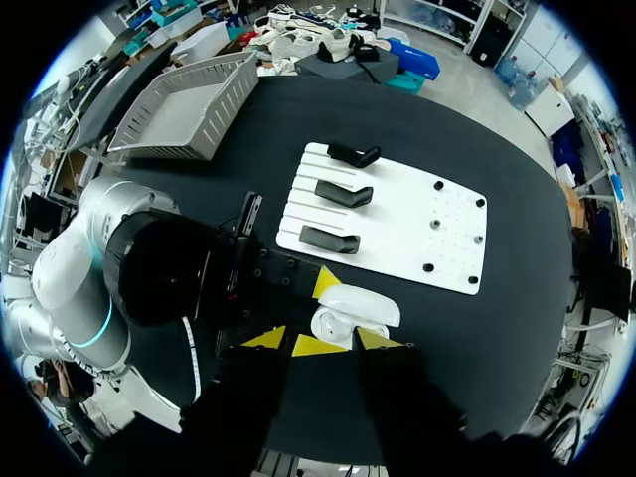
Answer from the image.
Of the spot at pixel column 441, row 227 and the spot at pixel column 250, row 194, which one is farther from the camera? Answer in JSON.
Answer:
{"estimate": "spot at pixel column 441, row 227"}
How far does the open earbud case seen at column 352, row 310 lie from the point of view of this shot? Report lengths in inches. Answer in JSON.
Answer:
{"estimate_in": 4.3}
Please determine how far apart the spot at pixel column 483, row 246 and the open earbud case seen at column 352, row 310 are. Report lengths in inches. Answer in JSON.
Answer:
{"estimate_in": 10.6}
